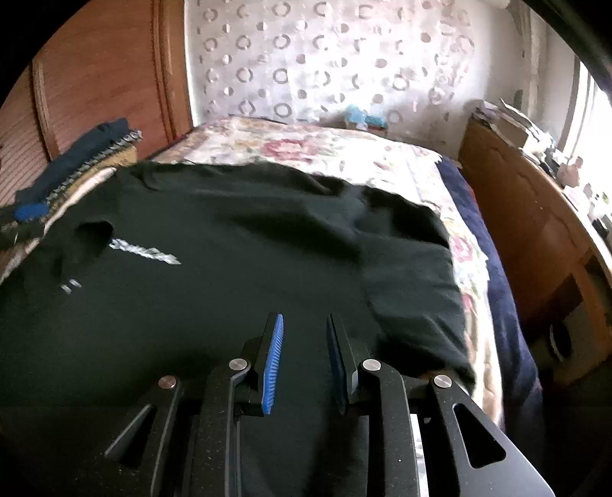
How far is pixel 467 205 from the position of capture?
757 mm

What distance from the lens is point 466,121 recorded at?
1.343 m

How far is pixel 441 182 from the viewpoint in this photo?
84.5 centimetres

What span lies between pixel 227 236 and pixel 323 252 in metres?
0.086

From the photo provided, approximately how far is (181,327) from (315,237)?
13.0cm

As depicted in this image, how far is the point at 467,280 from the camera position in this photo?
53.5cm

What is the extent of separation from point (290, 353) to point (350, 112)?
185.8 centimetres

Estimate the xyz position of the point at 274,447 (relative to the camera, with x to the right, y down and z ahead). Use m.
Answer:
(-0.015, 0.100, 0.101)

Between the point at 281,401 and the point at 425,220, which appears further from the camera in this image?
the point at 425,220

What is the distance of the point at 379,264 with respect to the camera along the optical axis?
0.191 metres

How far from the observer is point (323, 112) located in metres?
1.617

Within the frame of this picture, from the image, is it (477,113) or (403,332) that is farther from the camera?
(477,113)

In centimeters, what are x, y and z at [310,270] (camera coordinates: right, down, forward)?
(0.7, 0.6, 19.1)

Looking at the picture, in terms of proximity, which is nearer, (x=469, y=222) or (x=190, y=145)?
(x=469, y=222)

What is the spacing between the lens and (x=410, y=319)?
15.4 cm

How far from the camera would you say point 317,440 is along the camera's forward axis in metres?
0.106

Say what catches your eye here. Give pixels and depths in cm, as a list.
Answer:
- blue box [363, 117]: 149.1 cm

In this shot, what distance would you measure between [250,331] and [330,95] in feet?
6.295
